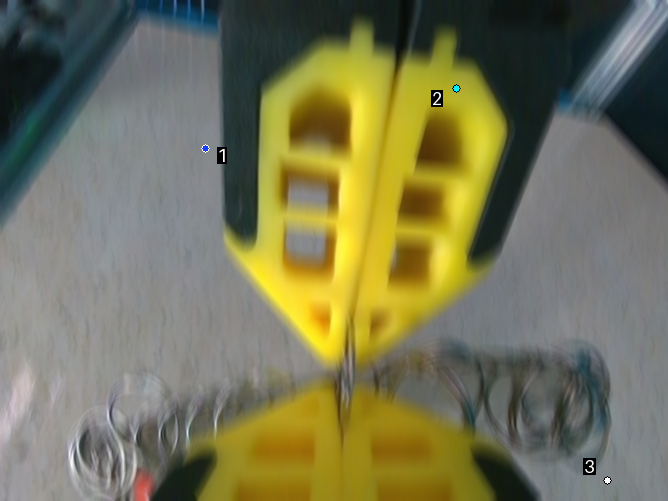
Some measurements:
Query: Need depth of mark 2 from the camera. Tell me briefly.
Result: 6.4 cm.
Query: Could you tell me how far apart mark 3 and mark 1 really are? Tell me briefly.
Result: Close to 38.2 cm.
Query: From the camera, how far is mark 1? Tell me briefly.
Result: Roughly 36.0 cm from the viewpoint.
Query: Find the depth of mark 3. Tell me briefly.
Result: Maybe 24.7 cm.
